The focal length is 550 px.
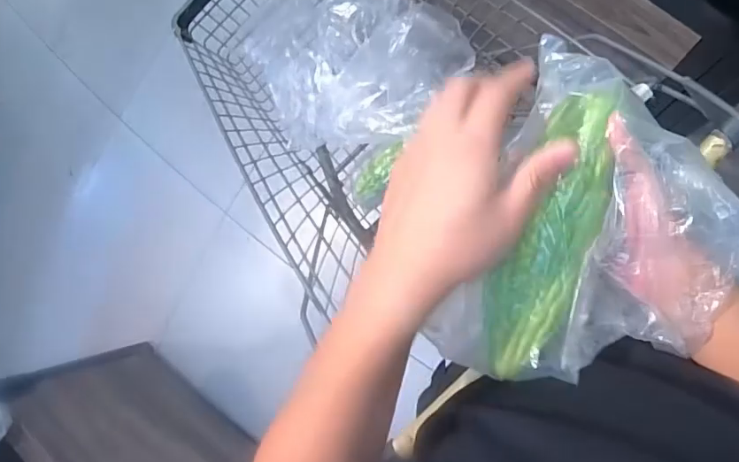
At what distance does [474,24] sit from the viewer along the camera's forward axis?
83.2 cm

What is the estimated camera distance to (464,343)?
377 millimetres

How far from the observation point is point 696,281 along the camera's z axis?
31.7cm

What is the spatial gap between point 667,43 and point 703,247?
53.3 centimetres

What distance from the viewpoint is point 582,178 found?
0.331m

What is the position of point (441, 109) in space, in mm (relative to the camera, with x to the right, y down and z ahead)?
(41, -72, 315)

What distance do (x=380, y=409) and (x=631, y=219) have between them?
196 mm

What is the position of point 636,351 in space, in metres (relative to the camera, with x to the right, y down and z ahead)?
(0.200, 0.093, 0.369)

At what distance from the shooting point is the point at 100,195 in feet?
5.721

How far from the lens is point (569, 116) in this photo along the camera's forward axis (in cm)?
34.4

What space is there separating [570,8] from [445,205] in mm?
684

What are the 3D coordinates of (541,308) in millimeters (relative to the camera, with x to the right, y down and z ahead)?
(113, 52, 344)

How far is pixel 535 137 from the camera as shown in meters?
0.362

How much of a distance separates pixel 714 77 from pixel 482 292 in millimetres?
587

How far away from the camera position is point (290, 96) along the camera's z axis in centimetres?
102.1

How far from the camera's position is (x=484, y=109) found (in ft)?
0.986

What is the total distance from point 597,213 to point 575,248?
0.028m
